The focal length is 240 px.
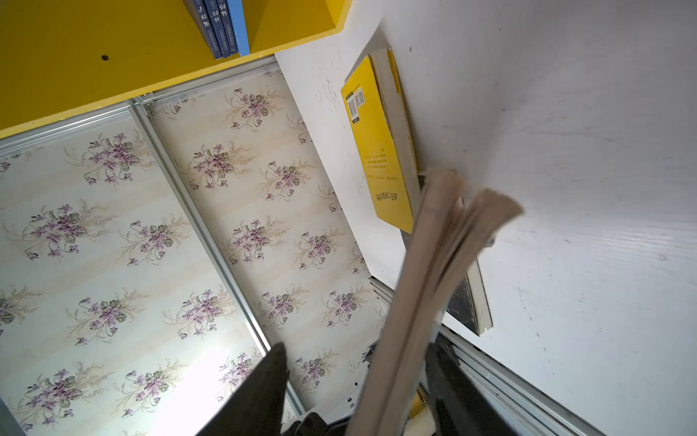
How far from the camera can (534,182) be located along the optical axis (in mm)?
193

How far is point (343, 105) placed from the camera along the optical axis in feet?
1.44

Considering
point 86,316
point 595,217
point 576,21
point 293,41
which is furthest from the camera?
point 86,316

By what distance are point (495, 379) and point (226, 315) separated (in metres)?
0.70

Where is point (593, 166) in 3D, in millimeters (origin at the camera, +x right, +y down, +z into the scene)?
(152, -29, 155)

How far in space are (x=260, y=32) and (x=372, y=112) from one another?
6.53 inches

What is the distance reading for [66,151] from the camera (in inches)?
24.04

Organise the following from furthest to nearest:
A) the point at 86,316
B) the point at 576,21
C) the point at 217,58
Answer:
1. the point at 86,316
2. the point at 217,58
3. the point at 576,21

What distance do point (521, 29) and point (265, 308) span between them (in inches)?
32.26

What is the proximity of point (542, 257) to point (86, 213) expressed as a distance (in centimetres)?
94.8

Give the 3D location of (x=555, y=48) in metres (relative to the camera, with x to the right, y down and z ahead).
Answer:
(0.121, -0.094, 0.146)

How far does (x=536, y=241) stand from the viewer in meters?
0.21

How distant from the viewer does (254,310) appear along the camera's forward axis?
2.487 ft

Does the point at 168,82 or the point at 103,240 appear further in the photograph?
the point at 103,240

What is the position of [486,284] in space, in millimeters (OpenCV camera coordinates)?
(163, 79, 300)

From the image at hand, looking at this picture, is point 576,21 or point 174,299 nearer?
point 576,21

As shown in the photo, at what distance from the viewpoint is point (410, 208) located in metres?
0.31

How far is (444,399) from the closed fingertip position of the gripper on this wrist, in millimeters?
35

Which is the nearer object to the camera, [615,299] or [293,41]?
[615,299]

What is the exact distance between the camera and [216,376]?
72.8 centimetres

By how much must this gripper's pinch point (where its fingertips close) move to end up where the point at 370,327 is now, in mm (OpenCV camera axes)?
(64, 324, 785)

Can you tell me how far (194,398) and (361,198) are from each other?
0.73m

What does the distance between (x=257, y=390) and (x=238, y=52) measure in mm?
341

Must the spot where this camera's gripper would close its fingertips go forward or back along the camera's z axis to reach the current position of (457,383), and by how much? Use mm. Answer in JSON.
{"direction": "back", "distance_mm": 22}

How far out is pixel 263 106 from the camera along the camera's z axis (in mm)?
752

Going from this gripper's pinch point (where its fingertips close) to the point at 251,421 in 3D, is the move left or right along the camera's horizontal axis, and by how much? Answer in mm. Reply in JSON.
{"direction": "left", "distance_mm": 26}

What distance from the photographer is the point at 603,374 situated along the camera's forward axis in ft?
0.69
